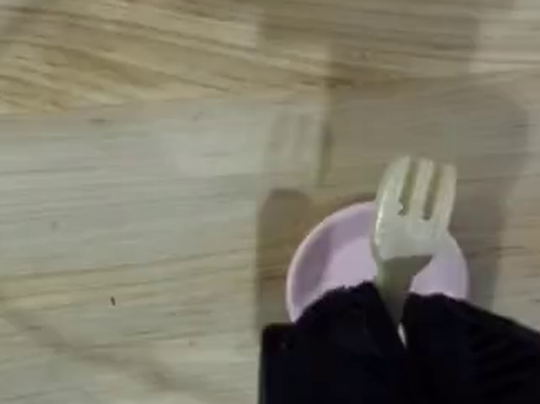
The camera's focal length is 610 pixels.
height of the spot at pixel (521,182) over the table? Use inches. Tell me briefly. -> Relative to the table, the height of the spot at pixel (521,182) is 0.0 inches.
